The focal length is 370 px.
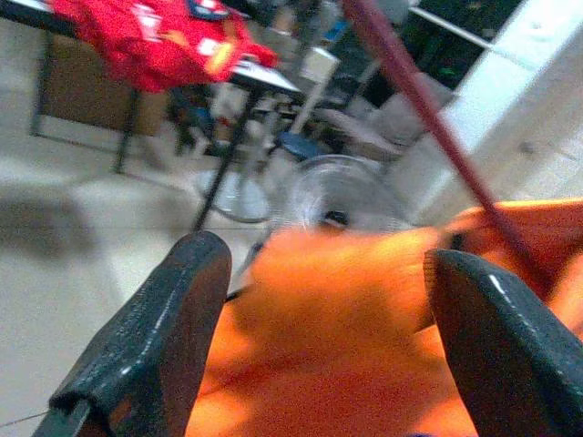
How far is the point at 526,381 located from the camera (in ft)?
0.200

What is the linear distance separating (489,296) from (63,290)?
1.028 m

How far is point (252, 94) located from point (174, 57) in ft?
0.804

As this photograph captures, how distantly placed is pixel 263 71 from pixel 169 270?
2.736ft

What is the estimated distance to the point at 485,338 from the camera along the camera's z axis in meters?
0.073

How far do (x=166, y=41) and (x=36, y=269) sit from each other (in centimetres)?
65.9

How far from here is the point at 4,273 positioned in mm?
849

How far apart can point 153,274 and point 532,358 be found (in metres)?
0.070

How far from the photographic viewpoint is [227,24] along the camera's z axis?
0.782 m

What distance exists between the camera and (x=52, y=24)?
0.502 m

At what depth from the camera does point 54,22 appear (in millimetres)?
501

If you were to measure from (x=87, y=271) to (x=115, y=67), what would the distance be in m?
0.610

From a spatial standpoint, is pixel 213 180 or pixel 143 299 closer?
pixel 143 299

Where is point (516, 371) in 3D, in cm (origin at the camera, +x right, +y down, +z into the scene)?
(3.9, 2.7, 6.3)

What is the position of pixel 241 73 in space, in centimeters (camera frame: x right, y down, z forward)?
(-10.5, -29.2, 73.9)

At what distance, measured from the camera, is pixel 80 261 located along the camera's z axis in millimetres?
967

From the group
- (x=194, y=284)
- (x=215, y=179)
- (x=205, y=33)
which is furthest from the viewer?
(x=215, y=179)

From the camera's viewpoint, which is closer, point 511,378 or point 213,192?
point 511,378

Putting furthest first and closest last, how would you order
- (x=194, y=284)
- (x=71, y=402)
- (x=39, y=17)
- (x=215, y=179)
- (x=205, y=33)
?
1. (x=215, y=179)
2. (x=205, y=33)
3. (x=39, y=17)
4. (x=194, y=284)
5. (x=71, y=402)

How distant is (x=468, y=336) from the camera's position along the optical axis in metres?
0.080

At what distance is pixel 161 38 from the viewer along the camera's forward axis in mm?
607

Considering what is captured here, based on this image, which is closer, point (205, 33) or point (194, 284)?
point (194, 284)

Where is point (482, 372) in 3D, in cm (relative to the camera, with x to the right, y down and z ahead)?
(3.9, 3.2, 7.4)
